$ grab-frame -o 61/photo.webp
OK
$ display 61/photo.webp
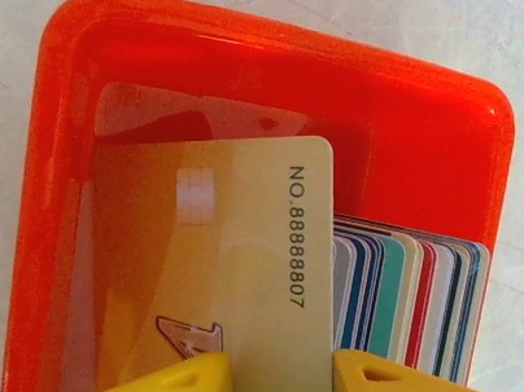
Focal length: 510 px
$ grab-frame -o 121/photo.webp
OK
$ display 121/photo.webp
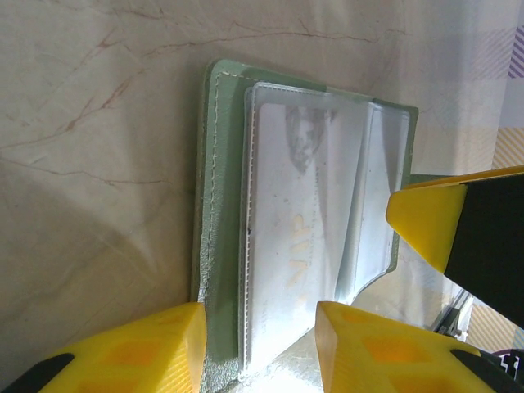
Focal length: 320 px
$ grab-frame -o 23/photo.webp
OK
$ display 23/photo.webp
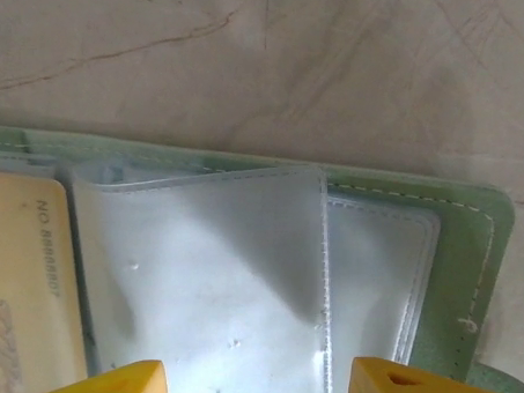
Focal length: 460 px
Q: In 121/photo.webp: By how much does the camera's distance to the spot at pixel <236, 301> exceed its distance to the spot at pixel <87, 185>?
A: 32 mm.
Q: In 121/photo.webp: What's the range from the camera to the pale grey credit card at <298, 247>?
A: 116 mm.
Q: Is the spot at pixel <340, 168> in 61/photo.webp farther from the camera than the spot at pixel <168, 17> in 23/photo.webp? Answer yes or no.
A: Yes.
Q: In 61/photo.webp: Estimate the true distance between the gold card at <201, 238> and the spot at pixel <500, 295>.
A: 123 mm.
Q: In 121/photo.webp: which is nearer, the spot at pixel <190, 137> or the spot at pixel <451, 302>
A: The spot at pixel <190, 137>.
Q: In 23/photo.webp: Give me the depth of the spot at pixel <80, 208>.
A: 102 mm.
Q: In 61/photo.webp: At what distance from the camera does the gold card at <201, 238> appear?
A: 90 mm.
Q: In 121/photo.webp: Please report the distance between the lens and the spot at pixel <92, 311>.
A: 74 mm.
